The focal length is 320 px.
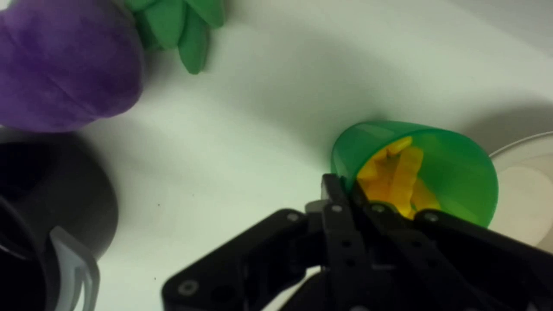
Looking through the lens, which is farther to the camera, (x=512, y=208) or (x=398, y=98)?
(x=512, y=208)

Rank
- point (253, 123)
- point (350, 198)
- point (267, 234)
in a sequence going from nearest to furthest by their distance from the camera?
point (267, 234), point (350, 198), point (253, 123)

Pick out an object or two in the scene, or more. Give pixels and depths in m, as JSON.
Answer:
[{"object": "fries", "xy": [404, 176], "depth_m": 0.199}]

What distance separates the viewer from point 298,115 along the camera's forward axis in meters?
0.214

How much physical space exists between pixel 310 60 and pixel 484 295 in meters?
0.160

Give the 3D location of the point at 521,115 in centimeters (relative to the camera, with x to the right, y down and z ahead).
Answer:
(16.9, -2.8, 22.0)

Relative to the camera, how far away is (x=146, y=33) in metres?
0.175

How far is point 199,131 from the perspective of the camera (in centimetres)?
21.6

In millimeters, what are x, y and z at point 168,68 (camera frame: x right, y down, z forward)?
(-69, -56, 201)

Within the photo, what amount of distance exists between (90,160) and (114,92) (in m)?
0.078

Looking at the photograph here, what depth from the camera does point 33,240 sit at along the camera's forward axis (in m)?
0.141

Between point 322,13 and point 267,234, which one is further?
point 322,13

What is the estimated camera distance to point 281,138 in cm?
21.9

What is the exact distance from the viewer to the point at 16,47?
138 millimetres

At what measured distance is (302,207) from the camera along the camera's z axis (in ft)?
0.782

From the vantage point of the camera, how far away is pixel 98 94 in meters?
0.156

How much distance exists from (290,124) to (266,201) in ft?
0.200
